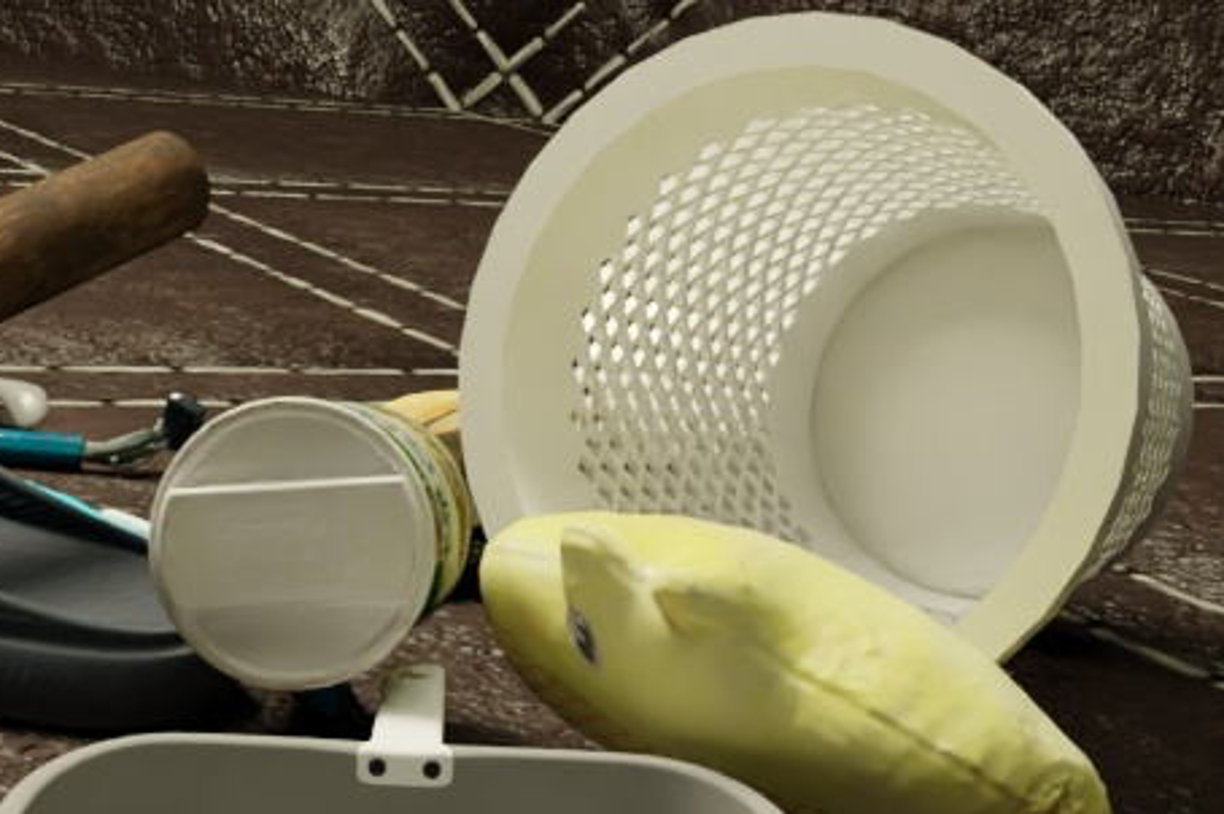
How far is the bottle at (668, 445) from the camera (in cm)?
98.6
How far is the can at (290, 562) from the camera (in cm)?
62.1
